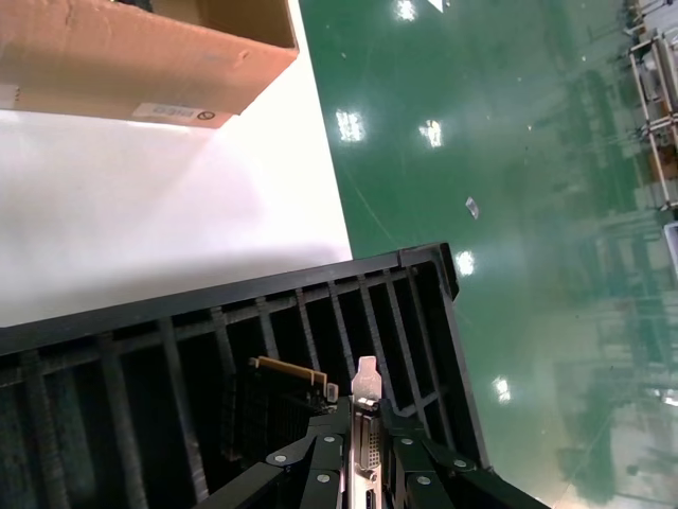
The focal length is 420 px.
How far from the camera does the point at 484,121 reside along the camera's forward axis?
2.553 meters

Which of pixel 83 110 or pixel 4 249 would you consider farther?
pixel 83 110

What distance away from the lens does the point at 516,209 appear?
262.8 cm

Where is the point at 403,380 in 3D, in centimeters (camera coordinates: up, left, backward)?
(-12.7, -6.4, -42.9)

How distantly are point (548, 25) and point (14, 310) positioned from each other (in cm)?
429.6

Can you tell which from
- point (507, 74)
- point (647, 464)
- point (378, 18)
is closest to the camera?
point (378, 18)

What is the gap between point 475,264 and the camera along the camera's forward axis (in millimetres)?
2210

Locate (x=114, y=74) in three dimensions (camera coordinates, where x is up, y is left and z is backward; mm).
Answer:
(147, 182, -330)

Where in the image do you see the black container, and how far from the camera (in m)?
(212, 303), 0.287 m

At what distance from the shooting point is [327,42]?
1749mm

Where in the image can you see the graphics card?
(366,385)

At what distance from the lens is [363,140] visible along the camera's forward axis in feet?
5.903

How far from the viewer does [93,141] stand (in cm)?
38.9

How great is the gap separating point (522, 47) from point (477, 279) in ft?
6.719

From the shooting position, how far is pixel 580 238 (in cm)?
326.2

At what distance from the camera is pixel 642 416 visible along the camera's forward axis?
3.517m

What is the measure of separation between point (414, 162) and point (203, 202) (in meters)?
1.687

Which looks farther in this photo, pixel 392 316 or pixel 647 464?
pixel 647 464

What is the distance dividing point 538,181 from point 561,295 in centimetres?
81.3
